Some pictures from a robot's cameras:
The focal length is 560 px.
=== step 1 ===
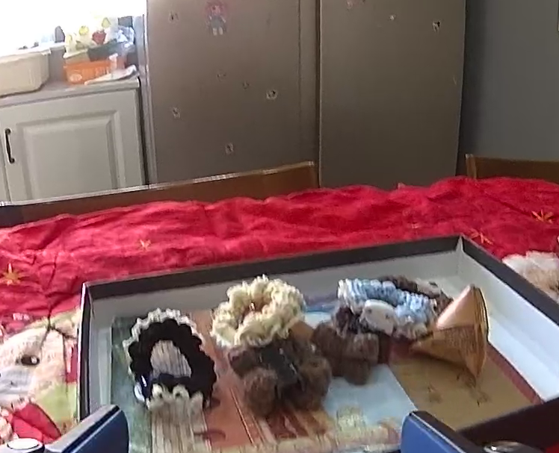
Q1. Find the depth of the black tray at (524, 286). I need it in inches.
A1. 15.5 in.

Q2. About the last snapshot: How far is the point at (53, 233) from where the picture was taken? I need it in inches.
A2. 22.1 in, roughly.

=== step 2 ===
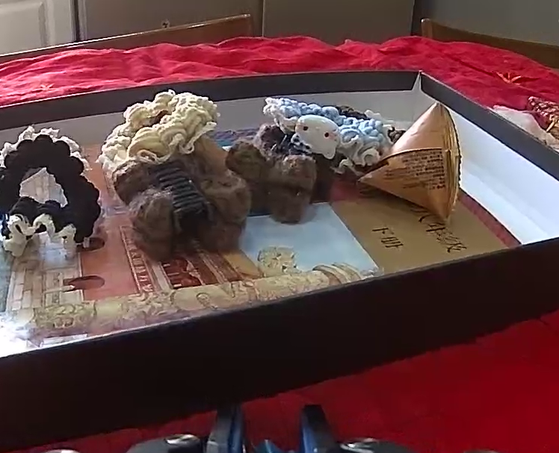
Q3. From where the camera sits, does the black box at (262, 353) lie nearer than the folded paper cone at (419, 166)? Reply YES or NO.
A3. YES

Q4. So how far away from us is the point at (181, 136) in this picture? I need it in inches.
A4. 9.4 in or so.

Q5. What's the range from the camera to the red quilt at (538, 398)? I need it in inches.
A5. Roughly 7.2 in from the viewpoint.

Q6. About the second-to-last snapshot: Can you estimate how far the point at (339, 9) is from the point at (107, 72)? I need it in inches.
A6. It's about 31.9 in.

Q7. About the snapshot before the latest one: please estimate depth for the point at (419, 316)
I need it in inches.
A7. The depth is 13.7 in.

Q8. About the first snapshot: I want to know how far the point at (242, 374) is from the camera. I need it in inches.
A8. The camera is 12.2 in from the point at (242, 374).

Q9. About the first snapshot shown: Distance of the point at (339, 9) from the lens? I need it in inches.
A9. Maybe 55.0 in.

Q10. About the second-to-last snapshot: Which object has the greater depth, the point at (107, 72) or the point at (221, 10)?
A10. The point at (107, 72) lies farther out.

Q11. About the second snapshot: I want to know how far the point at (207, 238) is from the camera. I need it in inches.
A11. 9.6 in, roughly.

